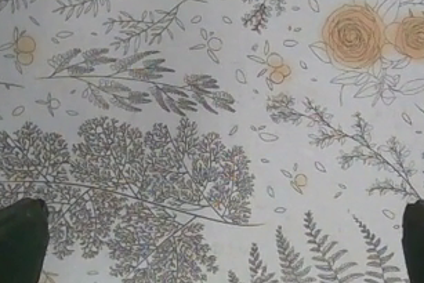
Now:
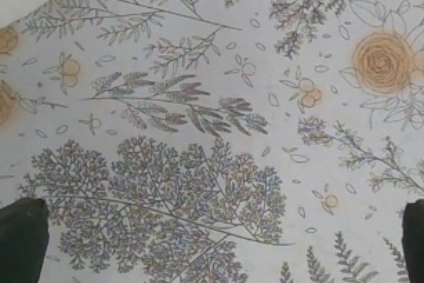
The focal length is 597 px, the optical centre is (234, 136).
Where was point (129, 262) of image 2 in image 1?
[93, 248]
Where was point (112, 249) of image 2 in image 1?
[76, 234]
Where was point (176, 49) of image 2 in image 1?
[138, 23]
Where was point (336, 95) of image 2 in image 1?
[305, 71]
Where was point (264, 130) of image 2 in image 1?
[231, 108]
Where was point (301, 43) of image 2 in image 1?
[270, 16]
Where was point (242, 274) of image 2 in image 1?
[210, 255]
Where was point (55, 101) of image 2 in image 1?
[10, 81]
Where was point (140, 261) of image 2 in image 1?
[105, 246]
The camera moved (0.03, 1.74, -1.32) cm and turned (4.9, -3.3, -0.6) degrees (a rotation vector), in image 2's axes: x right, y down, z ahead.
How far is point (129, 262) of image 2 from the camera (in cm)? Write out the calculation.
In image 1: (93, 248)
Lens distortion: small
Without the rotation = (93, 248) rotated by (-4.9, 3.3, 0.6) degrees = (125, 299)
Parallax in y = 299 − 262 = 37 px
Pixels from centre = 299 − 136 = 163 px
Depth = (focal length × move down − pixels from centre × move ahead) ÷ parallax = (597 × 1.74 − 163 × (-1.32)) ÷ 37 = (1038.78 − (-215.16)) ÷ 37 = 1253.94 ÷ 37 = 33.9 cm
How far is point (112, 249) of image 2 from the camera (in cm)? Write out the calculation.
In image 1: (76, 234)
Lens distortion: small
Without the rotation = (76, 234) rotated by (-4.9, 3.3, 0.6) degrees = (109, 284)
Parallax in y = 284 − 249 = 35 px
Pixels from centre = 284 − 136 = 148 px
Depth = (focal length × move down − pixels from centre × move ahead) ÷ parallax = (597 × 1.74 − 148 × (-1.32)) ÷ 35 = (1038.78 − (-195.36)) ÷ 35 = 1234.14 ÷ 35 = 35.3 cm
